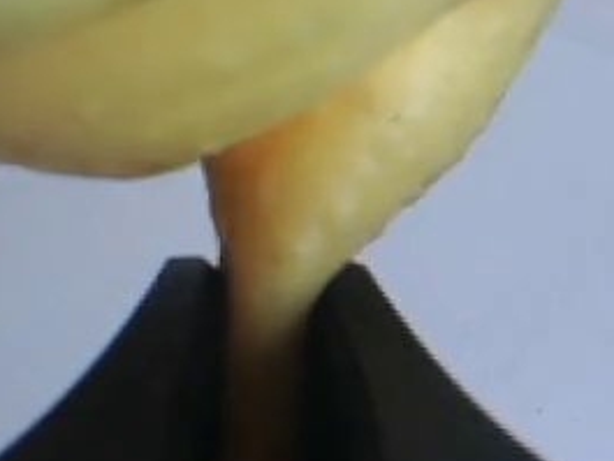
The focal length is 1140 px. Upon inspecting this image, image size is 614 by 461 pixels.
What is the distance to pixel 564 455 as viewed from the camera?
35.5 cm

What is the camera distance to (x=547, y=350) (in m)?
0.357

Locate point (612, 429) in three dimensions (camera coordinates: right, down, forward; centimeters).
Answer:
(9.0, 5.8, 35.7)

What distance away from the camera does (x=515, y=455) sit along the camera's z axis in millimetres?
82

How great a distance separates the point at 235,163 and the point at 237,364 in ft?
0.062

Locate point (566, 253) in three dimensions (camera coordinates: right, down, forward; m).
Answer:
(0.079, 0.006, 0.360)

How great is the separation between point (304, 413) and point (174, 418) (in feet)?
0.093

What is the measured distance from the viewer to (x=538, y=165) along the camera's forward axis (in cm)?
36.2

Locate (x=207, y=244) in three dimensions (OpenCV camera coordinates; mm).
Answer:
(-31, 4, 352)

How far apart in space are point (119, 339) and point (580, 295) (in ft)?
0.921

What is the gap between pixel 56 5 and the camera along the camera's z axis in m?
0.076

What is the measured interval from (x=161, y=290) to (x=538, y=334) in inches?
10.46

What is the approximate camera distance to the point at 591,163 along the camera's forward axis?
0.363 metres

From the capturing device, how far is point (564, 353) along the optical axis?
0.358 meters

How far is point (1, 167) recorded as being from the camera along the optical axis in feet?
1.142

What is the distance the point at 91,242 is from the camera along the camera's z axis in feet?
1.144
